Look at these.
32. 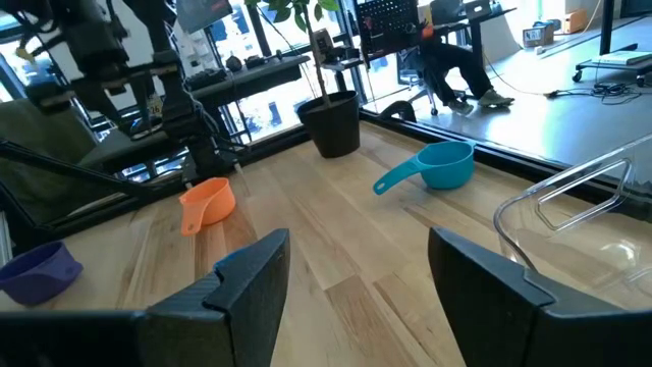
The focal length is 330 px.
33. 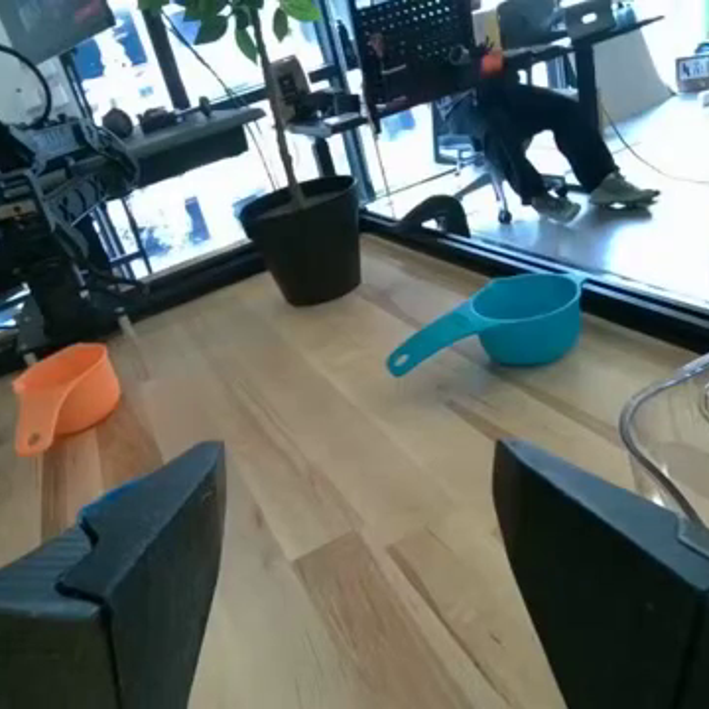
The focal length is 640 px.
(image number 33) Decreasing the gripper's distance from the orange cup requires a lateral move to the left.
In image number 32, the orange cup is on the left.
